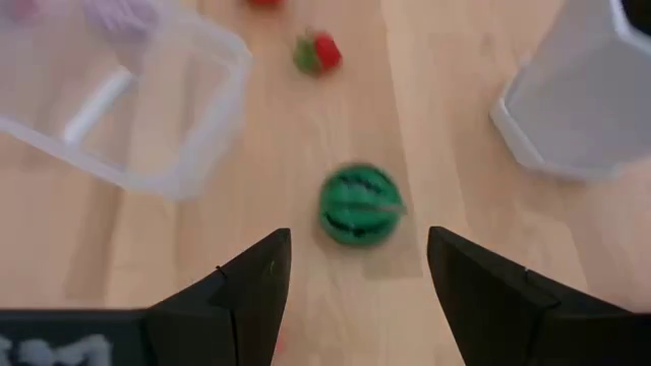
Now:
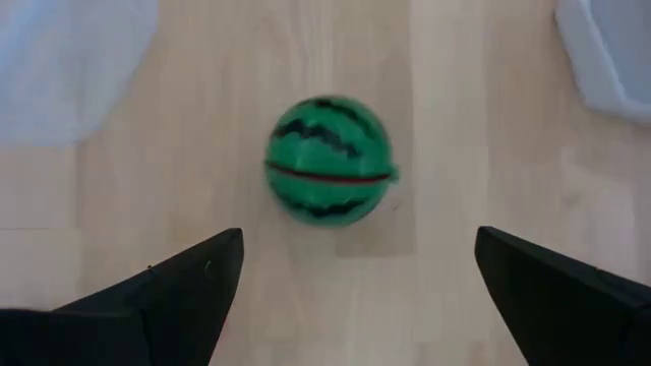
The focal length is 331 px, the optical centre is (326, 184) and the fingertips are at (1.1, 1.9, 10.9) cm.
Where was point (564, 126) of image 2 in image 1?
[510, 182]
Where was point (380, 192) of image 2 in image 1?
[396, 220]
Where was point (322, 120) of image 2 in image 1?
[358, 173]
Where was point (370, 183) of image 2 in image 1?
[390, 210]
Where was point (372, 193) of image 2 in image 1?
[391, 218]
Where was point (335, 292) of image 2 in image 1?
[366, 308]
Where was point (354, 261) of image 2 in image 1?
[378, 283]
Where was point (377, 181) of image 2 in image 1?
[394, 209]
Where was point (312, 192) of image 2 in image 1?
[355, 217]
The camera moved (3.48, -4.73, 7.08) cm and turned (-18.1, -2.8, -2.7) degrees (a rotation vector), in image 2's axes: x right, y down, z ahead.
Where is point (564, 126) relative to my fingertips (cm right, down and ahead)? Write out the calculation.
Match in image 1: (510, 182)
Lens distortion: small
Without the rotation = (510, 182) rotated by (18.1, 2.8, 2.7) degrees = (544, 82)
Shift in y = 82 - 126 = -44 px
Pixels from centre = 82 - 184 = -102 px
Depth = (focal length * move down - pixels from centre * move ahead) / shift = (331 * (-4.73) - (-102) * 7.08) / (-44) = (-1565.63 - (-722.16)) / (-44) = -843.47 / (-44) = 19.2 cm
Right of the camera ≈ 14.0 cm
Down from the camera ≈ -3.4 cm
Offset = (right, down, depth) - fingertips = (14.0, -3.4, 19.2) - (1.1, 1.9, 10.9) = (12.9, -5.3, 8.3) cm
Between the fingers? no
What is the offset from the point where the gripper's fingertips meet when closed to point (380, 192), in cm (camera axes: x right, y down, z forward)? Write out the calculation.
Match in image 1: (396, 220)
Lens distortion: small
Without the rotation = (396, 220) rotated by (18.1, 2.8, 2.7) degrees = (415, 118)
Shift in y = 118 - 192 = -74 px
Pixels from centre = 118 - 184 = -66 px
Depth = (focal length * move down - pixels from centre * move ahead) / shift = (331 * (-4.73) - (-66) * 7.08) / (-74) = (-1565.63 - (-467.28)) / (-74) = -1098.35 / (-74) = 14.8 cm
Right of the camera = (x - centre x) * depth / focal length = (380 - 326) * 14.8 / 331 = 2.4 cm
Down from the camera = (y - centre y) * depth / focal length = (192 - 184) * 14.8 / 331 = 0.4 cm
Offset = (right, down, depth) - fingertips = (2.4, 0.4, 14.8) - (1.1, 1.9, 10.9) = (1.3, -1.5, 3.9) cm
Between the fingers? no
